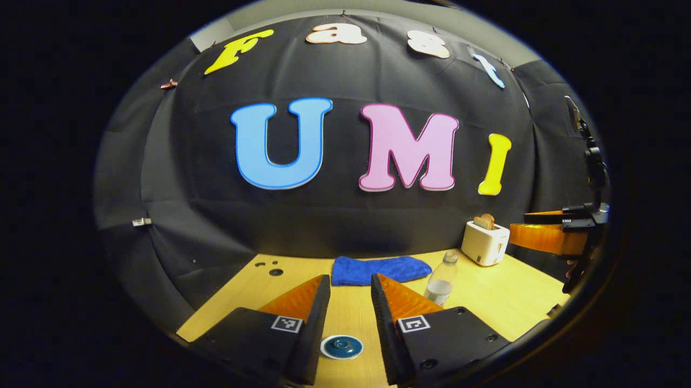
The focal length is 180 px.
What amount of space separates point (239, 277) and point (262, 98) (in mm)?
701

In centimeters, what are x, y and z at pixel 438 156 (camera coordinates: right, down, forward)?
(29.9, -14.5, 47.7)

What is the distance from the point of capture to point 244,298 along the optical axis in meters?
0.353

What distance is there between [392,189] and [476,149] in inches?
14.99

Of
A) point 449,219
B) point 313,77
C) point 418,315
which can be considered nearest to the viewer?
point 418,315

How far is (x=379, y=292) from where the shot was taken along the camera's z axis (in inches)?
4.23

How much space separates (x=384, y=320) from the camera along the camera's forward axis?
0.071 meters

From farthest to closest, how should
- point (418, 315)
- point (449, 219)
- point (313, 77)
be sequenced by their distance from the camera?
point (449, 219), point (313, 77), point (418, 315)

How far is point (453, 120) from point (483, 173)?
0.829 ft

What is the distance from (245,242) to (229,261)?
171mm

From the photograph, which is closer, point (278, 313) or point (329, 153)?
point (278, 313)

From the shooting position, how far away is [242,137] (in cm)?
43.3

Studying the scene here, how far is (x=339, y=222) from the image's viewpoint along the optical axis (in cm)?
55.0

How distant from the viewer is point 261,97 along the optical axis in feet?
1.343

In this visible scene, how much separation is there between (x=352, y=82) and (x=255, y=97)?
1.027ft

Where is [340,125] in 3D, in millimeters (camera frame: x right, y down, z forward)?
(-13, -231, 457)

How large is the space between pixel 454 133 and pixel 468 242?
48.0 cm

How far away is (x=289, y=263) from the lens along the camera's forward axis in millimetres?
620

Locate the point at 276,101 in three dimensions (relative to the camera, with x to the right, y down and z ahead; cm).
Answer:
(-21.2, -33.2, 41.9)

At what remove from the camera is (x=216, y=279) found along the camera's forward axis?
0.538m

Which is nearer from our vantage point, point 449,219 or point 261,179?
point 261,179

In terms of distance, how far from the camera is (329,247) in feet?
1.958

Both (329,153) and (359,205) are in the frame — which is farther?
(359,205)
